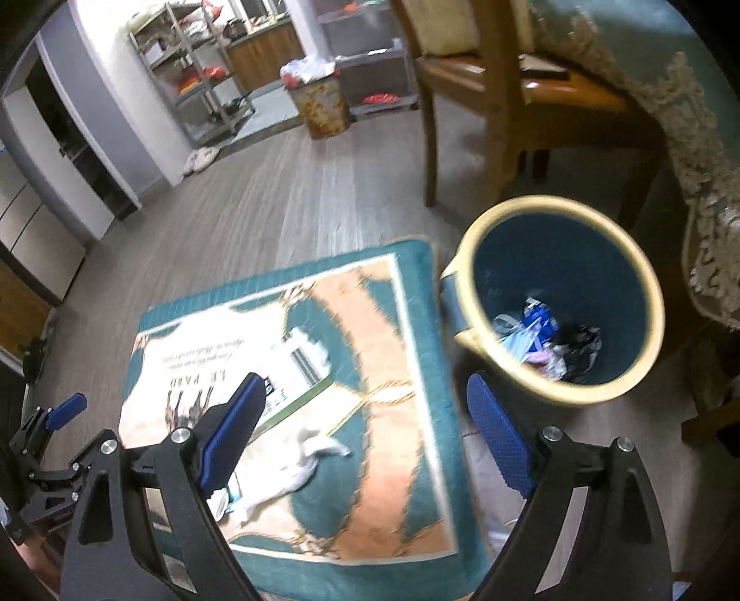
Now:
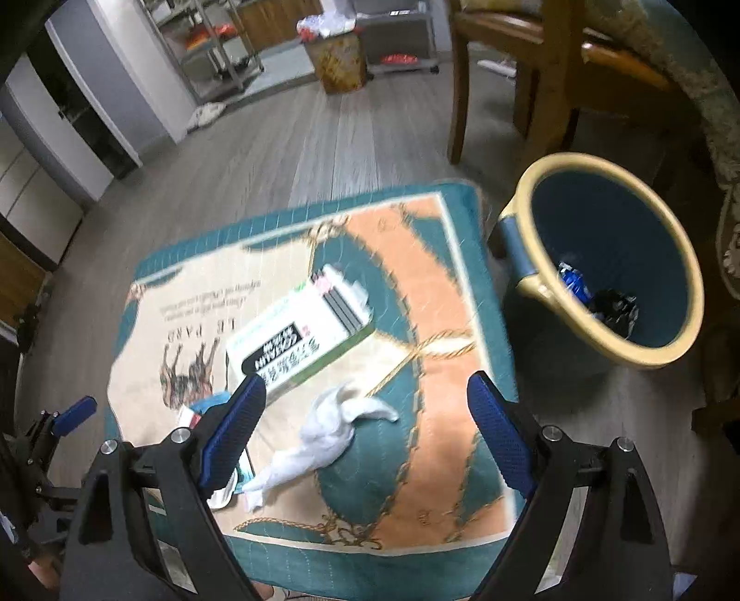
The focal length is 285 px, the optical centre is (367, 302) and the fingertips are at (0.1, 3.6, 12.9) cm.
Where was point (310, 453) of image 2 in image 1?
[283, 479]
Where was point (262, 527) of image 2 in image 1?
[248, 540]
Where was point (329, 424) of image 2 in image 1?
[296, 455]
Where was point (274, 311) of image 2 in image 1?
[255, 366]
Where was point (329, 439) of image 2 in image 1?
[296, 468]
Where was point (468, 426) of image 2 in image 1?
[408, 460]
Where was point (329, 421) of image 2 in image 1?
[296, 454]
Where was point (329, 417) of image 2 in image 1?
[296, 450]
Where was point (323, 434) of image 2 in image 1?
[291, 464]
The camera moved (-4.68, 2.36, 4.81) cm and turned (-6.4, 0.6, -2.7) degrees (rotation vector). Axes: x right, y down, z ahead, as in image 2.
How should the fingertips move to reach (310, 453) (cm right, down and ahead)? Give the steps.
Match in image 1: (283, 479)
Lens distortion: too large to triangulate
Depth ≈ 18.1 cm
Right of the camera ≈ -4.1 cm
Down from the camera ≈ 10.8 cm
Offset = (right, down, depth) − fingertips = (-4.1, 10.8, 18.1) − (0.1, 3.6, 12.9) = (-4.2, 7.2, 5.2) cm
Between the fingers? no
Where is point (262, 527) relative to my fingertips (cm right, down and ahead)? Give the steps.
Match in image 1: (248, 540)
Lens distortion: too large to triangulate
Depth ≈ 17.7 cm
Right of the camera ≈ -9.1 cm
Down from the camera ≈ 19.6 cm
Offset = (right, down, depth) − fingertips = (-9.1, 19.6, 17.7) − (0.1, 3.6, 12.9) = (-9.2, 16.0, 4.8) cm
Between the fingers? no
